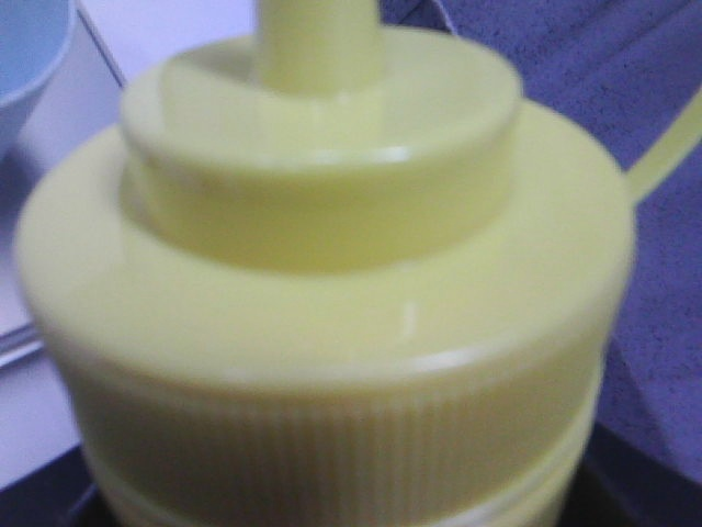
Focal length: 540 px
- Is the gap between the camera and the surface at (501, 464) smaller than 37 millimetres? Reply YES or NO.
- NO
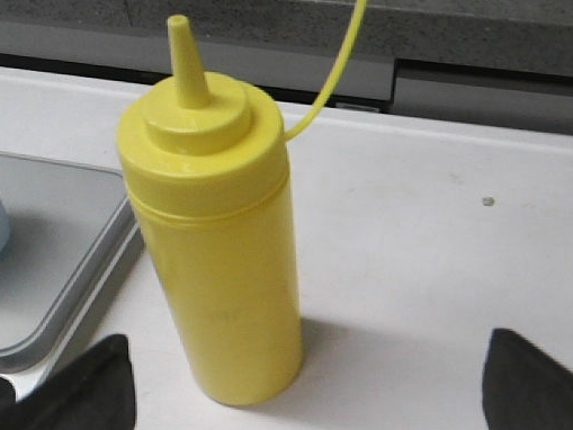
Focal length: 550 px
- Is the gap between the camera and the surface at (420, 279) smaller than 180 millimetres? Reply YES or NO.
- NO
